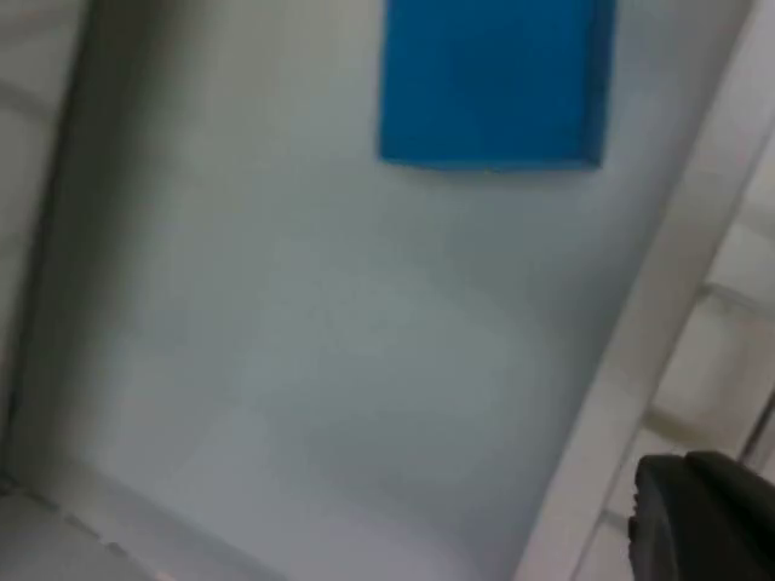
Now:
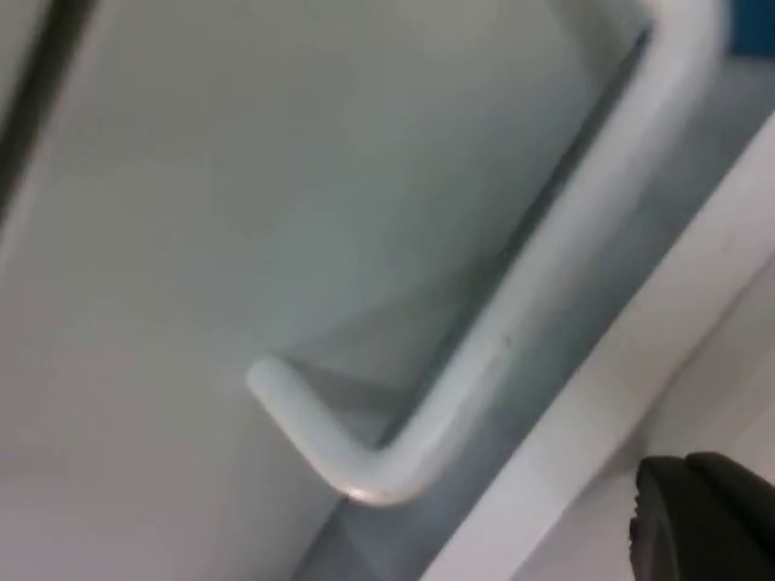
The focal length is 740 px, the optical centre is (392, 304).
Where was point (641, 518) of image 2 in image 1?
on the gripper
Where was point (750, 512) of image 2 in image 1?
on the gripper
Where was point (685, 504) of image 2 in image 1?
on the gripper
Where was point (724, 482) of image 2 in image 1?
on the gripper
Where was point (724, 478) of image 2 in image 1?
on the gripper
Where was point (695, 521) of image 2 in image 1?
on the gripper
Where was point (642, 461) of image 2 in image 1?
on the gripper
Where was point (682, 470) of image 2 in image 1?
on the gripper
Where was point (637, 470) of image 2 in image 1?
on the gripper
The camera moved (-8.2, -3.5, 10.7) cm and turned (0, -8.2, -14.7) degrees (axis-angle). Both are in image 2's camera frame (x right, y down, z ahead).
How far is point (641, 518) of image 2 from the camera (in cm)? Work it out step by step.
Match in image 1: it moves with the camera, so can't triangulate
Estimated depth: about 11.6 cm
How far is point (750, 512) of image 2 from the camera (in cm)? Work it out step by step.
Match in image 1: it moves with the camera, so can't triangulate
Estimated depth: about 9.7 cm
